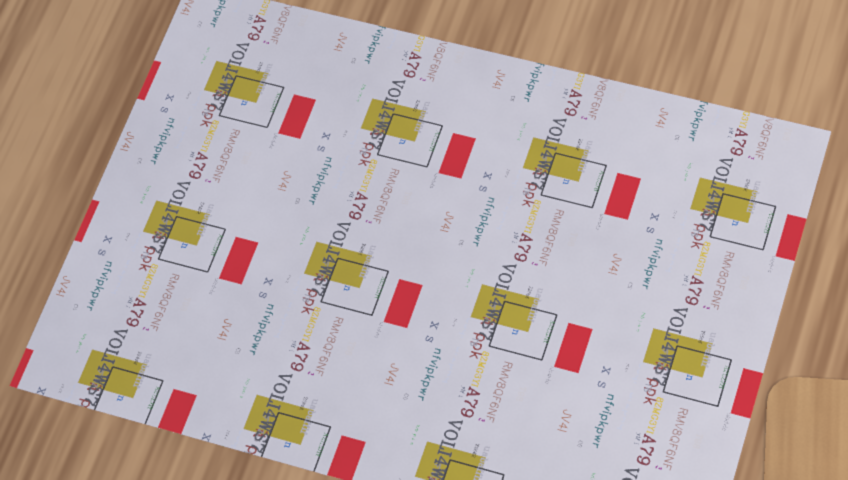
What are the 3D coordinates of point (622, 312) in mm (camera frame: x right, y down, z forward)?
(82, 30, 914)

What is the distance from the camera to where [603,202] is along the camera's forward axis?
93.9 centimetres

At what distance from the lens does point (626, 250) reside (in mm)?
928

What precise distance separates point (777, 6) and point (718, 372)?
0.180 m

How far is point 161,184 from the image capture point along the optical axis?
37.83 inches

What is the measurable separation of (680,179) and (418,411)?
15.2 centimetres

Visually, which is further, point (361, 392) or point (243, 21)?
point (243, 21)

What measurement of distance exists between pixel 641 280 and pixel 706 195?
49 millimetres

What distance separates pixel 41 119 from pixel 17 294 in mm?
87

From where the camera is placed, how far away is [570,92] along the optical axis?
96.6 cm

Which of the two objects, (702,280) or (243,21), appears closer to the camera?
(702,280)

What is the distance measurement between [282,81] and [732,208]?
0.677 feet

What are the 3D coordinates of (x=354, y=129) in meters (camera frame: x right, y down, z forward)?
(-0.030, -0.048, 0.966)

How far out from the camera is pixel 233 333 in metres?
0.924

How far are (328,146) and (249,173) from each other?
36 millimetres

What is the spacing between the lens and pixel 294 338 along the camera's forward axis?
3.021ft

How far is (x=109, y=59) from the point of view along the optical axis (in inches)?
39.12

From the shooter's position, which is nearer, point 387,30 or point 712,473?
point 712,473

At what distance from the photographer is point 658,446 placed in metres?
0.885

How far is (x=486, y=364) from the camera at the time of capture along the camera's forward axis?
2.980ft

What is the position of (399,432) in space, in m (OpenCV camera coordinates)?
(-0.010, 0.078, 0.897)
